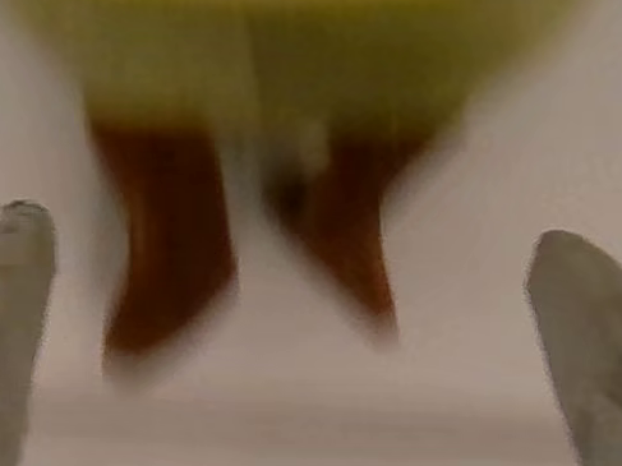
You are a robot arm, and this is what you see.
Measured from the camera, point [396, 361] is 22 centimeters away.
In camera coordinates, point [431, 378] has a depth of 22 centimeters.
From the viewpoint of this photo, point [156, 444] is 20 centimeters away.
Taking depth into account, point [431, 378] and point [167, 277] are 9 centimeters apart.
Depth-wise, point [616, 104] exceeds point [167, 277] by 7 centimeters.
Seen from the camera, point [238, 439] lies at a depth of 21 centimeters.
